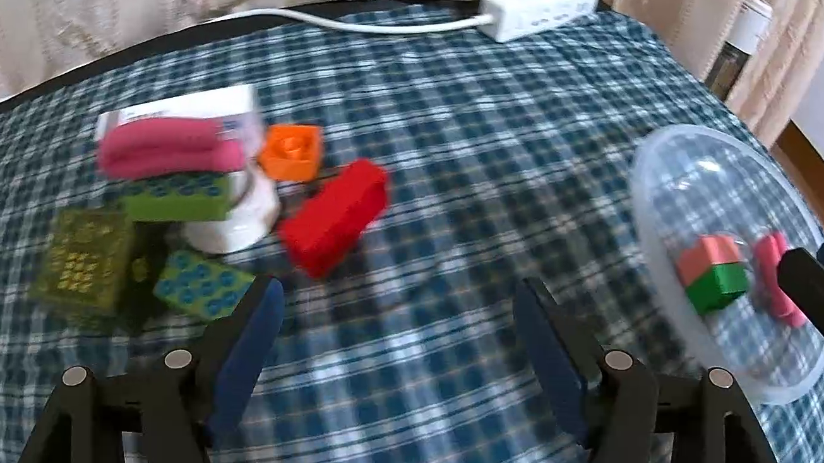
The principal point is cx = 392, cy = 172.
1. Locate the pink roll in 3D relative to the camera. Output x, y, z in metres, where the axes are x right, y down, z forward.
(-0.115, -0.015, 0.174)
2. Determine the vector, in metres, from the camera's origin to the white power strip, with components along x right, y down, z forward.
(0.155, -0.177, 0.371)
